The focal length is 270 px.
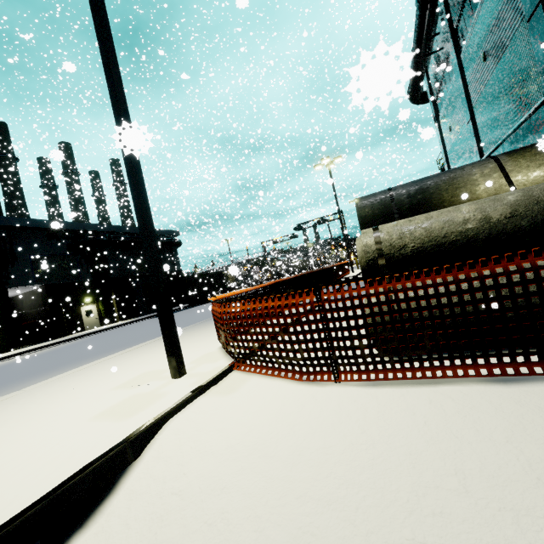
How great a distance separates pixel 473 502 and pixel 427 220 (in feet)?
11.1

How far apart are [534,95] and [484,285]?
470 inches

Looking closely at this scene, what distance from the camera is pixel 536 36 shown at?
8.45m

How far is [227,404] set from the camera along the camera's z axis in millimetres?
3344

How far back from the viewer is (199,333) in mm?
8641

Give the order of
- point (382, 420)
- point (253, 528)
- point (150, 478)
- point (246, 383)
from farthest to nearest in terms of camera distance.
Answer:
point (246, 383)
point (150, 478)
point (382, 420)
point (253, 528)

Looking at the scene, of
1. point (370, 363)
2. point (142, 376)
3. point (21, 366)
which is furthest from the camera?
point (21, 366)

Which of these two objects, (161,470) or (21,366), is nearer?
(161,470)

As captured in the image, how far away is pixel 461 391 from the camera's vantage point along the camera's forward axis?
2.52 m

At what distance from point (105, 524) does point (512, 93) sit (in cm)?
1677

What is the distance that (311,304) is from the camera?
3307 millimetres

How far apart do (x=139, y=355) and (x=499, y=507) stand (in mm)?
7500

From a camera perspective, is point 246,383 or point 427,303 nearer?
point 427,303

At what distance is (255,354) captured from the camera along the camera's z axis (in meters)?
4.12

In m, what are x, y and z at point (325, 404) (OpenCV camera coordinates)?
(0.56, 1.38, 2.84)

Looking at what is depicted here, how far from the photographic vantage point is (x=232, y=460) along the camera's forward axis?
2.29m

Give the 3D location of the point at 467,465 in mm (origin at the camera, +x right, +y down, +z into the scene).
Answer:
(1217, 1206, 1696)

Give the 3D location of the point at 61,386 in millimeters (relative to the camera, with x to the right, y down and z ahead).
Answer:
(-4411, 2397, 5703)

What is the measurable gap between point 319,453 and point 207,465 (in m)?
0.99

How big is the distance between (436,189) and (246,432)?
962cm

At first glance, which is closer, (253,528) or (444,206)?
(253,528)

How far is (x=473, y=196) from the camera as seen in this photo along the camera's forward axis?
8.64 m

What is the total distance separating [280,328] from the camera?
3.63m
